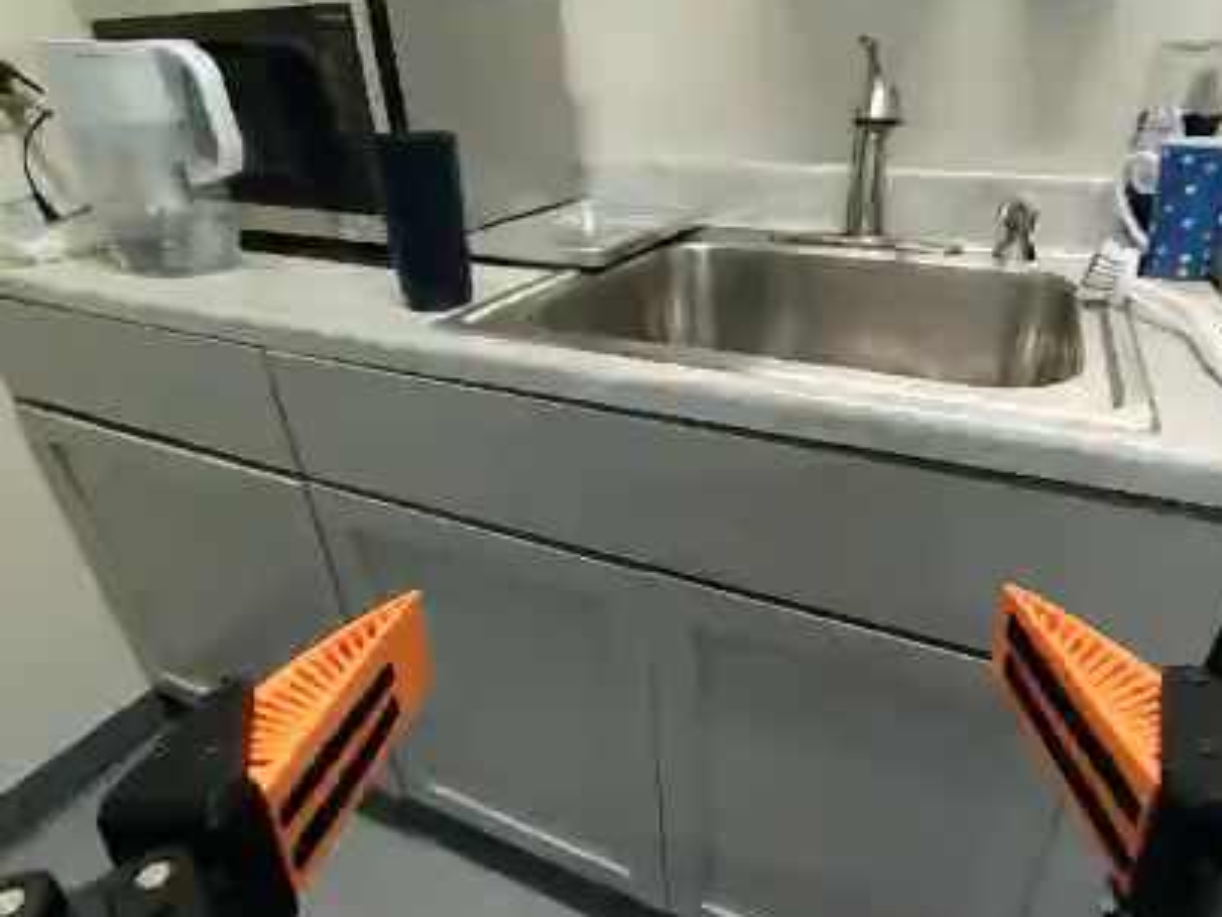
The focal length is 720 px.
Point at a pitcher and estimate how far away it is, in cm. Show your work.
Position in the image: (140, 149)
Opposite edges: (134, 43), (167, 274)
Size in pixels = √((167 - 134)² + (274 - 43)²) = 233 px
Real size ≈ 24.8 cm
Distance = focal length · real size / size in pixels = 720 · 24.8 / 233 = 76.6 cm
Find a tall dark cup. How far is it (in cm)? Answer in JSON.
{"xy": [424, 219], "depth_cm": 71.4}
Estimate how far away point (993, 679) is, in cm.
57.9
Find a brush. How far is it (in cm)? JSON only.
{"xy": [1187, 325], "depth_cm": 61.8}
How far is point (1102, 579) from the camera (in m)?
0.506
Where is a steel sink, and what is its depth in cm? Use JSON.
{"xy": [812, 310], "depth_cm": 93.7}
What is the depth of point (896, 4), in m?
0.901
